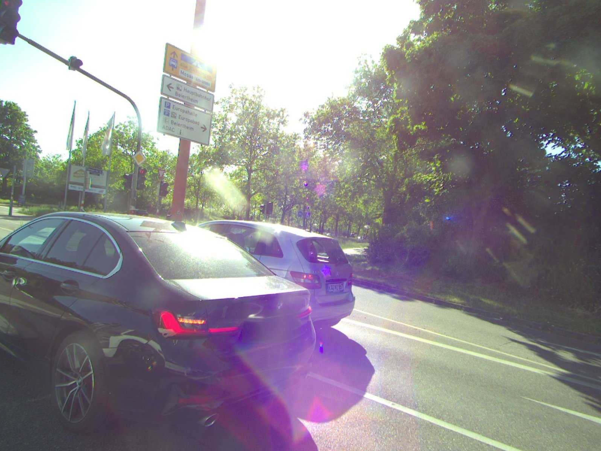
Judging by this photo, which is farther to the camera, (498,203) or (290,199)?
(290,199)

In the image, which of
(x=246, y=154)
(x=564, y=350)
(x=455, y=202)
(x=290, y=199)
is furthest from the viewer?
(x=290, y=199)

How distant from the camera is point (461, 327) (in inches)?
315

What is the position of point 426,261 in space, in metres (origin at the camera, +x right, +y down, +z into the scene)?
(5.32, 1.45, 15.50)

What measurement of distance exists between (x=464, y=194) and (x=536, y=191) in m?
4.46

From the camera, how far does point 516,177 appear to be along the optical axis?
10992mm

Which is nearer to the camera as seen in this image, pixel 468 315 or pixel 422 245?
pixel 468 315

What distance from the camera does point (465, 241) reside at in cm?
1562

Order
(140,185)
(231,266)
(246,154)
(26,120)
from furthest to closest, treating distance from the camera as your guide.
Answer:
(26,120) > (246,154) > (140,185) > (231,266)

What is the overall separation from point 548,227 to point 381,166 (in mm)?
19330

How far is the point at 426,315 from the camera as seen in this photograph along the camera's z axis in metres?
8.95

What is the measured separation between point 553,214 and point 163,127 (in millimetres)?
14804

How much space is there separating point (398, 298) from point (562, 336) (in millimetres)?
4225

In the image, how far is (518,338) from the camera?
25.0 ft

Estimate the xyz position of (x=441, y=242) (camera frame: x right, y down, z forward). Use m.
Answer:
(6.10, 0.69, 15.81)

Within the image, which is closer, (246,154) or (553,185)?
(553,185)

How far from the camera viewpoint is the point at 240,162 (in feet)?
124

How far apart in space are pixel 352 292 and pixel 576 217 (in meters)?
12.5

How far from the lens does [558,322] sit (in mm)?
9235

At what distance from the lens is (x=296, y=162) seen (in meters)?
34.5

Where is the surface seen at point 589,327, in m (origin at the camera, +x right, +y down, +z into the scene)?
(7.12, 2.41, 8.90)

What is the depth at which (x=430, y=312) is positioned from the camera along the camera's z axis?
9381 mm

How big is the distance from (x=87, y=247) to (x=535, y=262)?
13.6m
